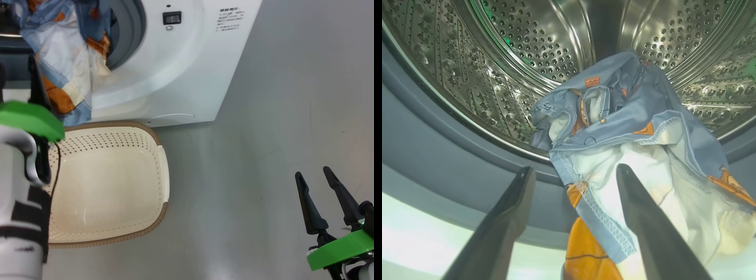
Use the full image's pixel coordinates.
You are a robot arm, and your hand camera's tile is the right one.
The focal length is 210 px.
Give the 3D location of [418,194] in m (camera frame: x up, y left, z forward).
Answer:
(-0.036, 0.099, 0.143)

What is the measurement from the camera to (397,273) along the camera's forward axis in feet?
0.588

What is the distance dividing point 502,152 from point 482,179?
0.113 feet

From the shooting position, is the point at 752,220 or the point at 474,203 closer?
the point at 752,220

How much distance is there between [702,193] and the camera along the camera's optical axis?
0.421 ft

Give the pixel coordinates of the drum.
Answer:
[521,35]

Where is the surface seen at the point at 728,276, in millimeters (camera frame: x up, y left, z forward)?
(-117, -136, 169)

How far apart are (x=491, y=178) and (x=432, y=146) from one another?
0.168ft

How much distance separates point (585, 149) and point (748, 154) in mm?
111

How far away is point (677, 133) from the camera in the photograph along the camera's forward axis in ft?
0.472

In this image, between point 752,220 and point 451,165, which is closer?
point 752,220

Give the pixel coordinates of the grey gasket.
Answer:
[393, 125]

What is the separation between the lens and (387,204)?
13.6 cm

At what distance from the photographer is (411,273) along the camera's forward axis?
0.183 m

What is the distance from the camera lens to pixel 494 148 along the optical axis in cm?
20.3

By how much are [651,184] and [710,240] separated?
1.77 inches

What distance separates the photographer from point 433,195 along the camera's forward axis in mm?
147

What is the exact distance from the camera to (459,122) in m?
0.201

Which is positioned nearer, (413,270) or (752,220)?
(752,220)
